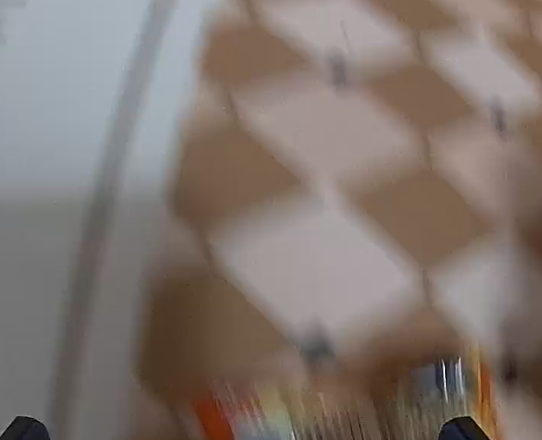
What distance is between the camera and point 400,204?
0.173 meters

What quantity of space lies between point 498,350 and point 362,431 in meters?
0.064

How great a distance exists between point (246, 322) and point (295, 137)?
2.81 inches

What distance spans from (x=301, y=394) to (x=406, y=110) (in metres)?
0.122

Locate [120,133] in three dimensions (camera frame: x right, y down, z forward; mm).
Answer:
(-55, -33, 165)

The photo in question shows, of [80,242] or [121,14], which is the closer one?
[80,242]

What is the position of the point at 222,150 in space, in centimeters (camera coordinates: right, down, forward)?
(-1.7, -2.5, 16.9)

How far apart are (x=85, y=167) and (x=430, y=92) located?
0.482 feet

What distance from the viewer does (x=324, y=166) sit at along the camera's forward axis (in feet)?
0.567

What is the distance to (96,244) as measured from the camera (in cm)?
15.0

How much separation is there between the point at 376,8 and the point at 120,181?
0.147 meters

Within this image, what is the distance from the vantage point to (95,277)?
0.480 feet

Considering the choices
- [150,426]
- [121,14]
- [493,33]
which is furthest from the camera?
[493,33]

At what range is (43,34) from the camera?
0.177 m

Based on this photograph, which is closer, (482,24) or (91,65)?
(91,65)

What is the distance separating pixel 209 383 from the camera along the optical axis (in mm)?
141

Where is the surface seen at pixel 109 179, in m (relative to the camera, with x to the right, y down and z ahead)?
(-0.056, -0.015, 0.158)

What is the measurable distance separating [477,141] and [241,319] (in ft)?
0.421

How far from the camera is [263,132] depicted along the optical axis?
0.571ft

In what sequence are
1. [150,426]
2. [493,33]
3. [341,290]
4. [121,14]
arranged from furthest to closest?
[493,33] > [121,14] > [341,290] > [150,426]

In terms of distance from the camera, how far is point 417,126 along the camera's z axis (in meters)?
0.187

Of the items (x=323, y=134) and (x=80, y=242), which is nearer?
(x=80, y=242)

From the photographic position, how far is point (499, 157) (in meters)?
0.191
